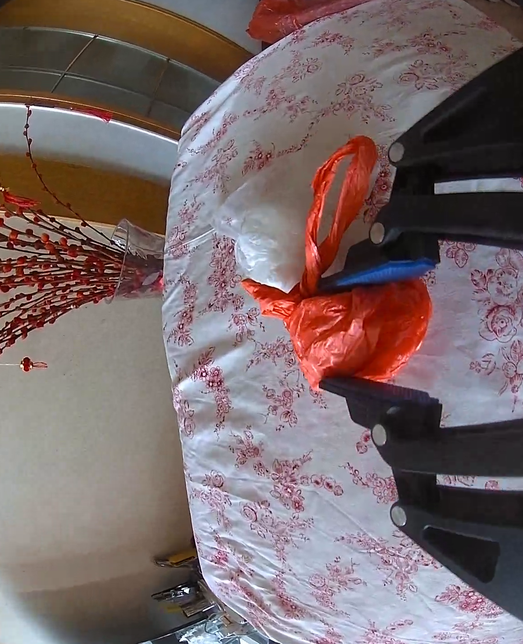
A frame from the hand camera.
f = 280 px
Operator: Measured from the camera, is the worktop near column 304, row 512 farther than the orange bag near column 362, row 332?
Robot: yes
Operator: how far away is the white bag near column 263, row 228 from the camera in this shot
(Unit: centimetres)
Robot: roughly 14.3 cm
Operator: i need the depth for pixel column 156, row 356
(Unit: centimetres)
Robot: roughly 69.4 cm
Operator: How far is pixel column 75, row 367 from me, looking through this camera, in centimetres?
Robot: roughly 53.4 cm
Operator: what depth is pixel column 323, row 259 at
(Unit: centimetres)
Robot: roughly 11.9 cm
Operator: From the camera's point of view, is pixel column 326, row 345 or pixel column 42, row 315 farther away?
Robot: pixel column 42, row 315
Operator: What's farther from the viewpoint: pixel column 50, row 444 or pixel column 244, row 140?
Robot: pixel column 50, row 444
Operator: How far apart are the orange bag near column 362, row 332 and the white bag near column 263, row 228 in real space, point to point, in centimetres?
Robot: roughly 7.8 cm
